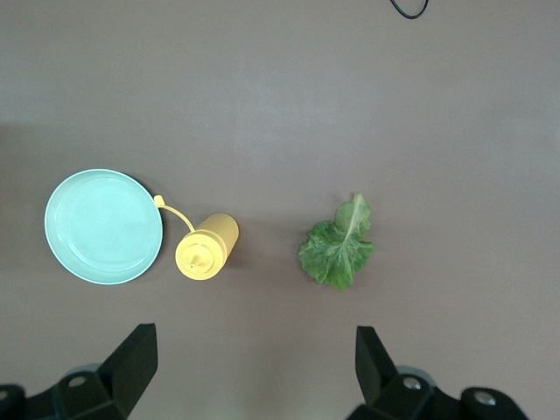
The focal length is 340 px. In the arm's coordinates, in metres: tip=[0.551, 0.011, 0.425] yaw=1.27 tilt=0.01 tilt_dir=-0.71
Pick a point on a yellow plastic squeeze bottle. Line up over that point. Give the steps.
Yellow plastic squeeze bottle: pixel (203, 251)
Spot straight below the gripper: (274, 215)
Gap right in the image: about -0.086 m
Gap up in the image: about -0.021 m
Image right, in the arm's axes = (cos(yaw), sin(yaw)) = (cos(1.27), sin(1.27)) = (0.296, 0.955)
Image up, in the arm's axes = (-sin(yaw), cos(yaw)) = (-0.955, 0.296)
Move = gap right * image right + gap up * image up = -0.086 * (0.296, 0.955) + (-0.021) * (-0.955, 0.296) = (-0.005, -0.088) m
Target = tip + move = (0.551, 0.011) + (-0.005, -0.088) = (0.546, -0.077) m
Distance to move = sqrt((-0.005)^2 + (-0.088)^2) = 0.088 m
Lined up before the move (within 0.02 m)? 0.088 >= 0.02, so no
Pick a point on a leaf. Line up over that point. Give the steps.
Leaf: pixel (335, 251)
Spot straight below the gripper: (274, 215)
Gap right in the image: about 0.105 m
Gap up in the image: about -0.061 m
Image right, in the arm's axes = (cos(yaw), sin(yaw)) = (cos(1.27), sin(1.27)) = (0.296, 0.955)
Image up, in the arm's axes = (-sin(yaw), cos(yaw)) = (-0.955, 0.296)
Move = gap right * image right + gap up * image up = 0.105 * (0.296, 0.955) + (-0.061) * (-0.955, 0.296) = (0.089, 0.082) m
Target = tip + move = (0.551, 0.011) + (0.089, 0.082) = (0.640, 0.093) m
Distance to move = sqrt(0.089^2 + 0.082^2) = 0.121 m
Lined up before the move (within 0.02 m)? 0.121 >= 0.02, so no
